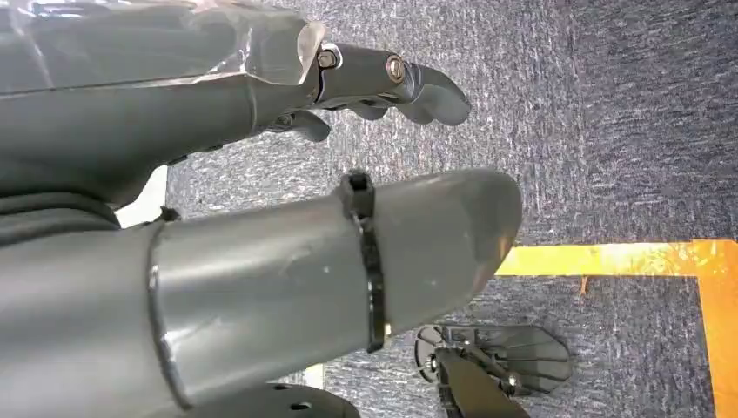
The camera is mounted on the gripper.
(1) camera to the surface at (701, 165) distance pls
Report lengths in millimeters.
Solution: That's 466 mm.
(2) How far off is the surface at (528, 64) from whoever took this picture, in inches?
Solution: Looks like 23.2 in.
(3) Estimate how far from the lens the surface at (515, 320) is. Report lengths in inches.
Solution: 21.6 in or so.
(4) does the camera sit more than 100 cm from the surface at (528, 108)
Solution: no
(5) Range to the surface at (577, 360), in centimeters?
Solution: I'd say 50.5 cm.
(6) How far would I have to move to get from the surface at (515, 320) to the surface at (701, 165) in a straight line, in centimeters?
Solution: Looks like 31.2 cm.
